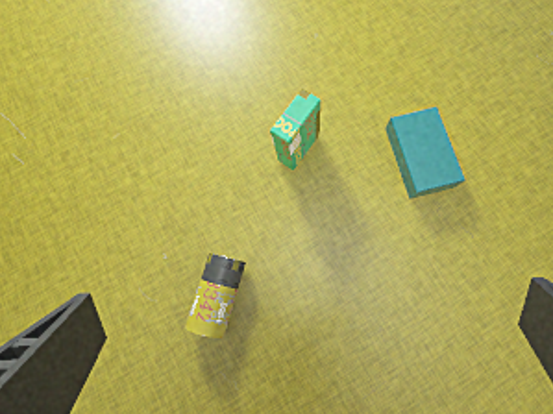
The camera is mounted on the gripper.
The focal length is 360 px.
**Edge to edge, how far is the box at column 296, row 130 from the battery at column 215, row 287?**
approximately 3.0 in

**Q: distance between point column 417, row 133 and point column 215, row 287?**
approximately 6.9 in

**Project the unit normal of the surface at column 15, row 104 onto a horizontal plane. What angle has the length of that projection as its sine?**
approximately 0 degrees

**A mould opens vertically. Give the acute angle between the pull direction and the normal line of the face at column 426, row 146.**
approximately 0 degrees

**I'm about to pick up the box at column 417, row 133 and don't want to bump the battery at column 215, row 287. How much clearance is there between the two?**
approximately 5.0 in

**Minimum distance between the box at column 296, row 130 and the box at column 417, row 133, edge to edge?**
approximately 2.1 in

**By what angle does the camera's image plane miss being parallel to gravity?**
approximately 77 degrees

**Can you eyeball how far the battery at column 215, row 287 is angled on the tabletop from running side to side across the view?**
approximately 74 degrees

